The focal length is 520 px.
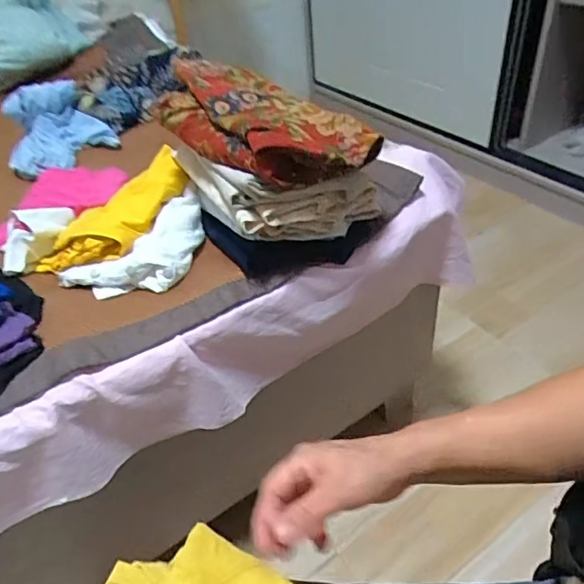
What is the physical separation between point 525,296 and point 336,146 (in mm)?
953

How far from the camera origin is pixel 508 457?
0.41 meters

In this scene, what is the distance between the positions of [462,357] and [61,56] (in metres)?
1.25

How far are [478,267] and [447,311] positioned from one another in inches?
6.58

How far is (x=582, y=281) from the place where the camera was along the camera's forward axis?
4.412ft

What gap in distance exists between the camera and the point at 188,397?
629 millimetres

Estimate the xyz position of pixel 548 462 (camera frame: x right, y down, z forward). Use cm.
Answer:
(19.8, 13.2, 40.2)

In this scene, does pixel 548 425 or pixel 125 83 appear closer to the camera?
pixel 548 425

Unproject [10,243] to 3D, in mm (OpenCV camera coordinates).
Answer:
(-392, -67, 724)

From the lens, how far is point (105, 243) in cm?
66.5

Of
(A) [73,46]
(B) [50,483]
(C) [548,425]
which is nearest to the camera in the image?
(C) [548,425]

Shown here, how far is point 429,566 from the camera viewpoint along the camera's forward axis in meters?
0.89

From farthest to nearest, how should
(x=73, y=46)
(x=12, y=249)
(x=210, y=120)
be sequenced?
(x=73, y=46) → (x=12, y=249) → (x=210, y=120)

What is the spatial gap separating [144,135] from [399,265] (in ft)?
2.14

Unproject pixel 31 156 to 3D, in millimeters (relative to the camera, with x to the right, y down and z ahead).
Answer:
(-487, -254, 974)

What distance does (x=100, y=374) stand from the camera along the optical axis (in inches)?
22.47

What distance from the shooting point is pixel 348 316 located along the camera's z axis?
2.344 ft

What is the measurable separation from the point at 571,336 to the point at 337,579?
0.73 metres

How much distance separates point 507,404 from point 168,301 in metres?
0.41

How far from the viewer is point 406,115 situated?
80.63 inches

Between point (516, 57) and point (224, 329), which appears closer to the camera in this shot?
point (224, 329)

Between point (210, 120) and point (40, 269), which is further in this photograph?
point (40, 269)

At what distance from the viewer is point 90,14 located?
150.9 centimetres
